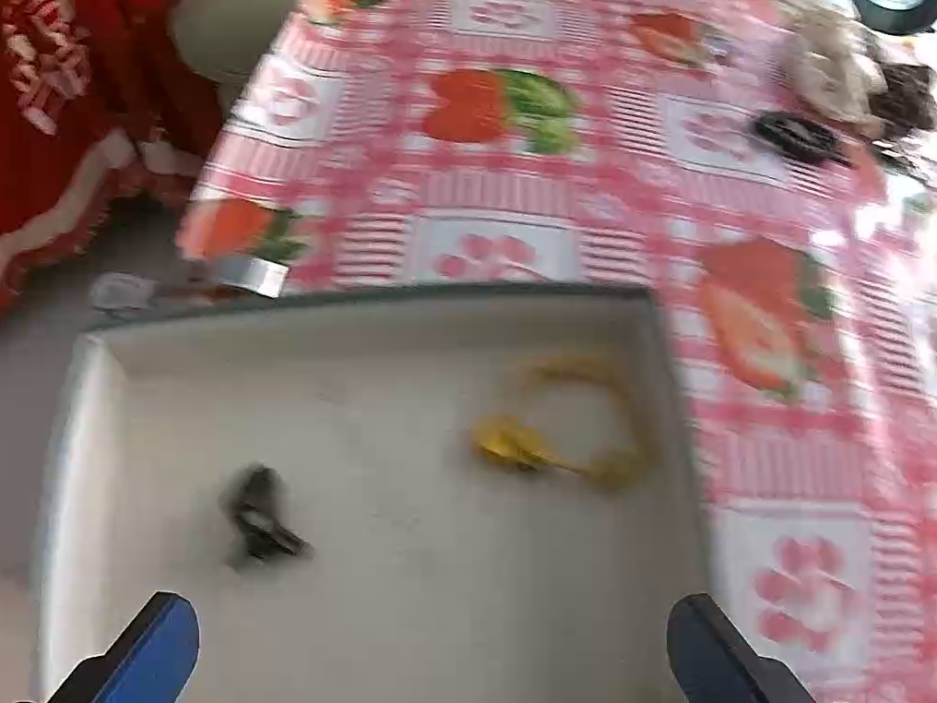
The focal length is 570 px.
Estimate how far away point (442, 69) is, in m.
0.29
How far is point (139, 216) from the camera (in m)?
0.95
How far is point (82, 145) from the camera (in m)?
0.66
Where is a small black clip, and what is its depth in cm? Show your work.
Pixel: (263, 512)
Endpoints: (255, 466), (272, 557)
Size in the image = √((272 − 255)² + (557 − 466)²) = 93 px
Real size ≈ 3.1 cm
Depth = focal length × real size ÷ size in the image = 570 × 3.1 ÷ 93 = 19.0 cm
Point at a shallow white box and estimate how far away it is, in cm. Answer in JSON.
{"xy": [671, 395], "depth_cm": 17.4}
